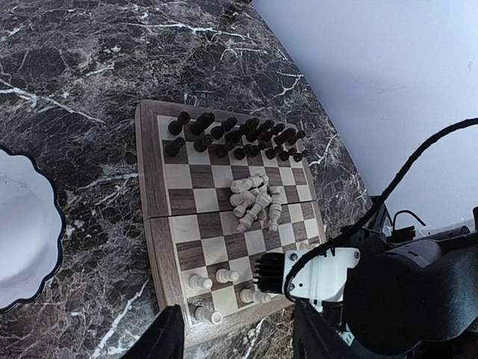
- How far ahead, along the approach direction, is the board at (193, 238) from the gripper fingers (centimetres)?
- Still 16.0 cm.
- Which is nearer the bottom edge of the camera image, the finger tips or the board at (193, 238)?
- The finger tips are nearer the bottom of the camera image than the board at (193, 238).
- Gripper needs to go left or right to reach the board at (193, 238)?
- My answer: left.
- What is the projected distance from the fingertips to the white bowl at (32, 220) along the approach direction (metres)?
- Close to 0.095 m.
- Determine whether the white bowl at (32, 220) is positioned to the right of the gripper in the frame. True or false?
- false
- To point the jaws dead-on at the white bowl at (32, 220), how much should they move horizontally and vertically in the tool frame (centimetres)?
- It's 19.3 cm left and 2.5 cm down in the gripper's frame.
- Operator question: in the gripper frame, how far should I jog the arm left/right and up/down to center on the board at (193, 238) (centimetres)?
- To center the board at (193, 238) on the tool axis, the gripper moves 4.6 cm left and 8.1 cm down.
